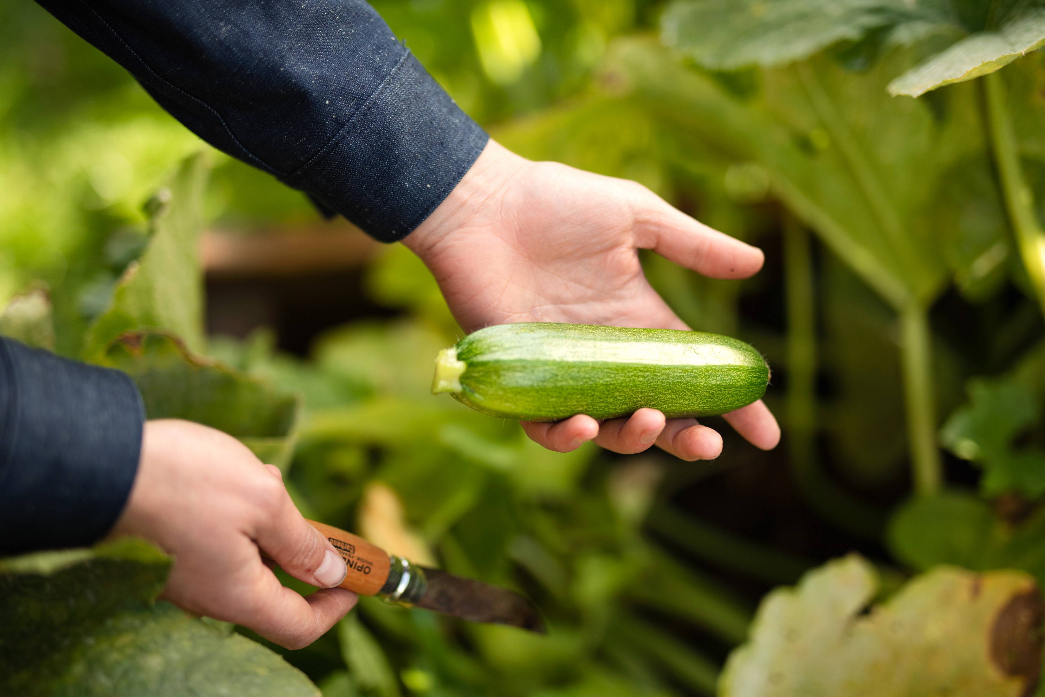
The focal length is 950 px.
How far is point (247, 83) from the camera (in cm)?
47.1
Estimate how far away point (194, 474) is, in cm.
38.7
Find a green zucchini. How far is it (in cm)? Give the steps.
Location: (598, 372)
Opposite edges: (438, 369), (767, 372)
Size in pixels = sqrt((767 - 438)^2 + (372 - 369)^2) = 329 px
Physical size ≈ 16.5 cm
Depth = focal length * physical size / size in pixels = 950 * 16.5 / 329 = 47.6 cm
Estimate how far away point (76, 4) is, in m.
0.46
